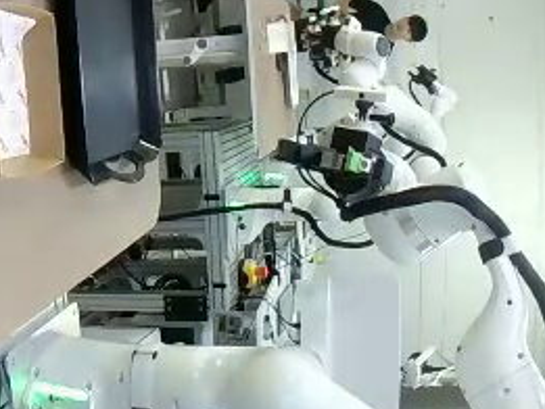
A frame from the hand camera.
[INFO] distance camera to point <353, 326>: 255.6 cm
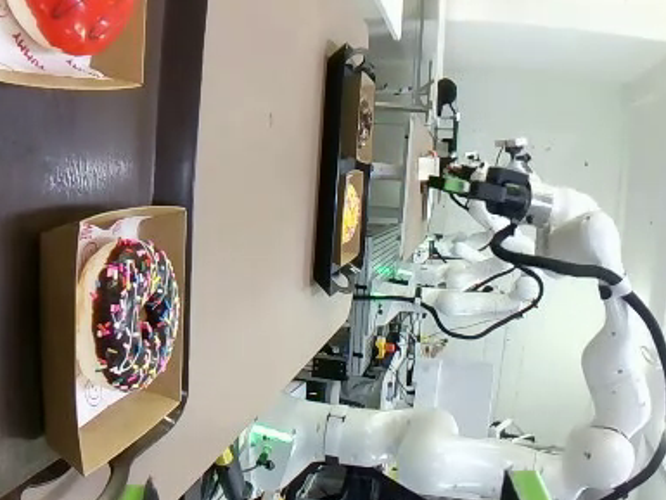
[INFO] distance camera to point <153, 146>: 43.3 cm
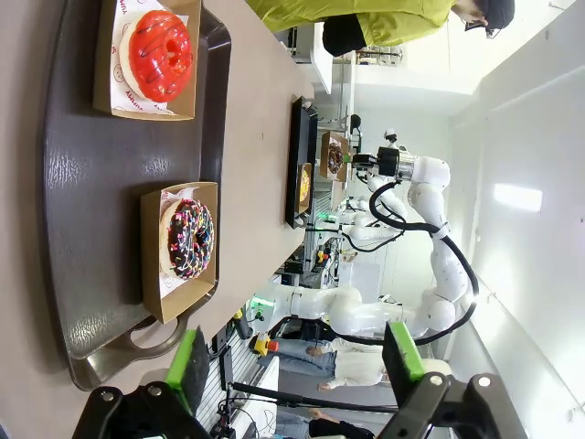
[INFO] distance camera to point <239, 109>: 54.6 cm
